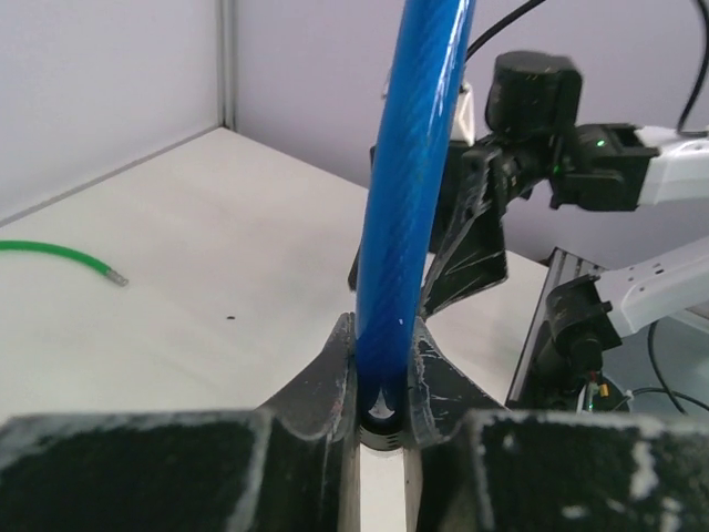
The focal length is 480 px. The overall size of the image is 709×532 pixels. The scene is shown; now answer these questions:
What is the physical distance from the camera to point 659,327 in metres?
0.73

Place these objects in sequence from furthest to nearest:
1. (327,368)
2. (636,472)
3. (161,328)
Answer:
(161,328)
(327,368)
(636,472)

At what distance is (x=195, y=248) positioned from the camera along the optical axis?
709 millimetres

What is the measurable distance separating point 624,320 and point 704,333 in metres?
0.37

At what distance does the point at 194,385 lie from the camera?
0.54 m

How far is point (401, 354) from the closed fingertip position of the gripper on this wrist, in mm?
53

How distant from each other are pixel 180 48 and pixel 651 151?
2.585 ft

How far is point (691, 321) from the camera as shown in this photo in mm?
749

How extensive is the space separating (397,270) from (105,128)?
84.6 cm

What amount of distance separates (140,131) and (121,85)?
3.42 inches

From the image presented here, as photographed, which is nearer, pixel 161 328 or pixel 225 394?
pixel 225 394

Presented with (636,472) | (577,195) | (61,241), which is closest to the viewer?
(636,472)

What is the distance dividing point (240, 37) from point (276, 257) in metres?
0.49

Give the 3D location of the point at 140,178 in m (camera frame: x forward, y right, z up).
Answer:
(0.818, -0.355, 0.145)

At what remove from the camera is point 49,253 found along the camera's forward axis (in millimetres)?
659

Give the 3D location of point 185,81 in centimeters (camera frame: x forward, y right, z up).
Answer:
(90.0, -31.0, 34.0)

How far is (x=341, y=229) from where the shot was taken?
0.80m

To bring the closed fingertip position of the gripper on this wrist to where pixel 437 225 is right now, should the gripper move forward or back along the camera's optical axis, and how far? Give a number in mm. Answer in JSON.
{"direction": "forward", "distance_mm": 243}

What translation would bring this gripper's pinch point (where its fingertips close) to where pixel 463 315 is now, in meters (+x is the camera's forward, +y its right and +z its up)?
(0.536, 0.150, -0.054)

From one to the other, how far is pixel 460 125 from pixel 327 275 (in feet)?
1.29

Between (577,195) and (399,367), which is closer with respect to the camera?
(399,367)

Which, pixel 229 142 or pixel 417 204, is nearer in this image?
pixel 417 204

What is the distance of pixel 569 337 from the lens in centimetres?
52.3

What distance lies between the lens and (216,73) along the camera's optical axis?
3.166 ft

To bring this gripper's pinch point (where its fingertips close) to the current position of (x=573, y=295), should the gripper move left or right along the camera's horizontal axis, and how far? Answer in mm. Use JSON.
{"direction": "right", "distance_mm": 247}

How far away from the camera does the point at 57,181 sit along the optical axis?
0.76 metres

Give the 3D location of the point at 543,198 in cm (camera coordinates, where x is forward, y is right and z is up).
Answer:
(81.5, 33.3, 11.8)
